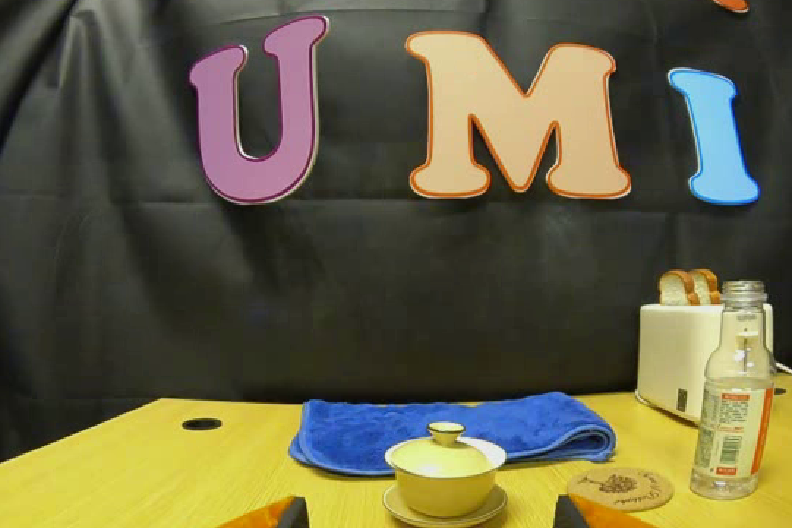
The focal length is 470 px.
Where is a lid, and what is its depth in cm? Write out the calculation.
Location: (434, 457)
Endpoints: (393, 449), (477, 449)
Size in the image = 477 − 393 = 84 px
Actual size ≈ 5.7 cm
Depth = focal length × actual size ÷ size in the image = 470 × 5.7 ÷ 84 = 31.9 cm
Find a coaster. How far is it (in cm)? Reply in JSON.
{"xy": [628, 489], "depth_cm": 32.6}
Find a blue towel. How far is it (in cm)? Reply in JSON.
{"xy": [543, 427], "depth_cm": 46.5}
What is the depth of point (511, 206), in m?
0.653
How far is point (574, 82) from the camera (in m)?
0.636
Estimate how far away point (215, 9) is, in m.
0.621
